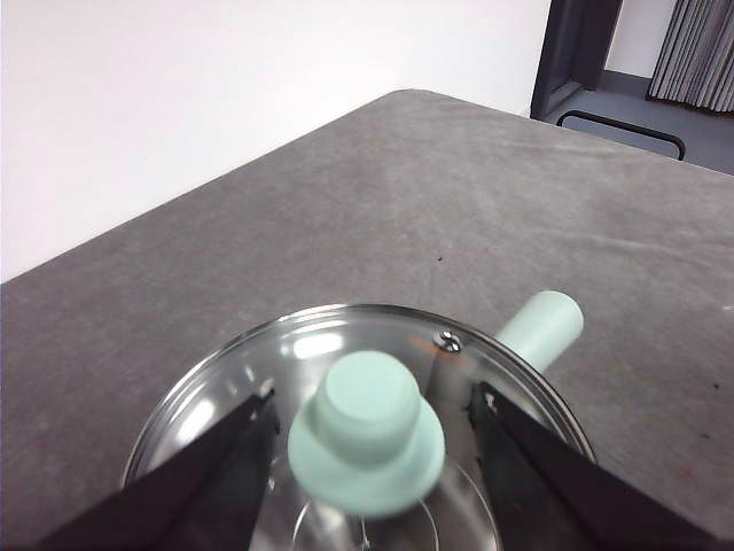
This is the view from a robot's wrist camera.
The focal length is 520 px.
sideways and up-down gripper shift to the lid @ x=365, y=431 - left: 0.004 m / down: 0.022 m
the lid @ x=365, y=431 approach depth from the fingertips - 0.019 m
